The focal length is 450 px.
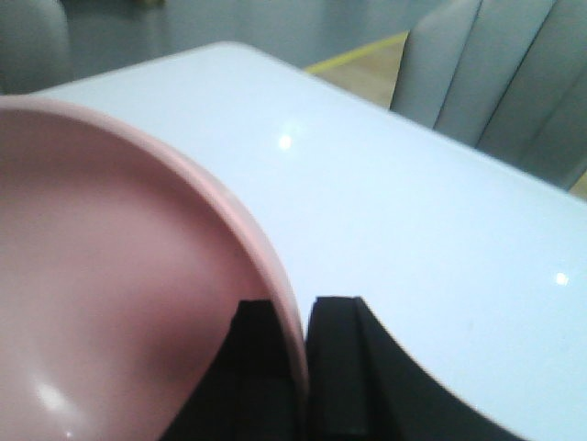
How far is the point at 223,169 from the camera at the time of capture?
556 mm

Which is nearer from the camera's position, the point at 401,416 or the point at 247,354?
the point at 401,416

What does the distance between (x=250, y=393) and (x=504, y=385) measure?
0.380 m

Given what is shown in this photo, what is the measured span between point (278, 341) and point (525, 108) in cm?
109.6

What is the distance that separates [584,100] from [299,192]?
699 millimetres

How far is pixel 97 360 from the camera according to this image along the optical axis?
150 millimetres

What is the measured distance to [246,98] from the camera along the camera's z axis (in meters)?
0.693

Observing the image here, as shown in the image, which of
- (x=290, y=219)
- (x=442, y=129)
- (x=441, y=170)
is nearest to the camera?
(x=290, y=219)

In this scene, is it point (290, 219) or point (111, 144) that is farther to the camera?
point (290, 219)

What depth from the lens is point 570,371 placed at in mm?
407

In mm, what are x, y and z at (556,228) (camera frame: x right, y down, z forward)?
(323, 22, 555)

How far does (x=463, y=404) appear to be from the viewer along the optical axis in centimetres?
7.2

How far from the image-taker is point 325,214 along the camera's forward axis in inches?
20.43

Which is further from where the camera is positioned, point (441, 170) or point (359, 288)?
point (441, 170)

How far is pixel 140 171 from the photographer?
0.126m

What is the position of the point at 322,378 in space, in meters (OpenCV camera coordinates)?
(0.006, 0.032, 0.086)

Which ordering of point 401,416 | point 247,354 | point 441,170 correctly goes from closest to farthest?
1. point 401,416
2. point 247,354
3. point 441,170

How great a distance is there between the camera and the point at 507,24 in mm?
1003

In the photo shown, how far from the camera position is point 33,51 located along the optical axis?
834 millimetres

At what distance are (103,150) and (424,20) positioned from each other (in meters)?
1.042

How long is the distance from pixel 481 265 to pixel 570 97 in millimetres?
641

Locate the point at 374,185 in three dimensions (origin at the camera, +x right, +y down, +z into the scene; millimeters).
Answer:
(106, -31, 573)

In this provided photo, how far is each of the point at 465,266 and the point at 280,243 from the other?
200 millimetres
